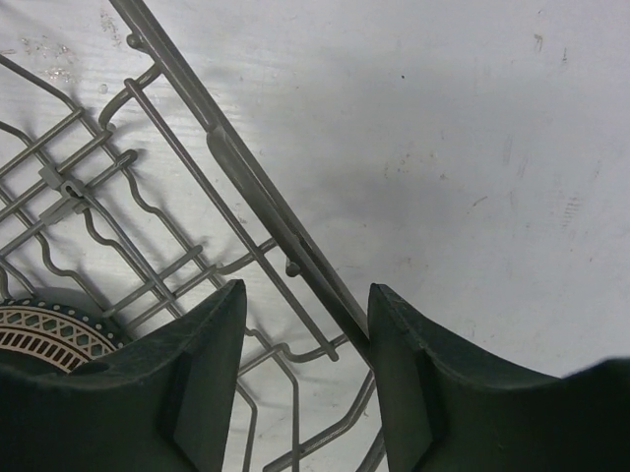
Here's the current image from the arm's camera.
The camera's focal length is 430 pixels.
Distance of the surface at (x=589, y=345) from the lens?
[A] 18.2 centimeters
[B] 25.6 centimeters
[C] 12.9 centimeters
B

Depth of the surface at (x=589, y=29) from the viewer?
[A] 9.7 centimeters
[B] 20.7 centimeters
B

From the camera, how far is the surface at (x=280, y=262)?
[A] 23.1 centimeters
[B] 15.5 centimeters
A

